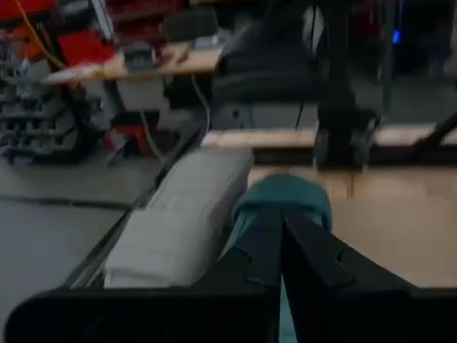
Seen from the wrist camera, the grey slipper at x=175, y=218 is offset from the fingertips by 9.0 cm left.
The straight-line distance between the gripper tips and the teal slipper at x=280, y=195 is 24.4 cm.
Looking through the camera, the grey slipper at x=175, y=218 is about 35.5 cm away.
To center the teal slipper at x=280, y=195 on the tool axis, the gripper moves 2.2 cm right and 9.5 cm down.
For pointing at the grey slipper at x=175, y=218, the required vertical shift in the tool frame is down.
